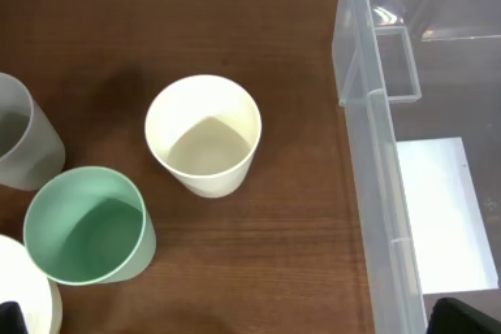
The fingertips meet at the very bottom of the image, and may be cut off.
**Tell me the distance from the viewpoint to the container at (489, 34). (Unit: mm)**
388 mm from the camera.

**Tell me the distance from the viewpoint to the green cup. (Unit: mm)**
336 mm from the camera.

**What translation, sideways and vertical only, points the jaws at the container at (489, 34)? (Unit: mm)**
Go 238 mm to the right and 18 mm up.

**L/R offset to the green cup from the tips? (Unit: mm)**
Something like 115 mm to the left.

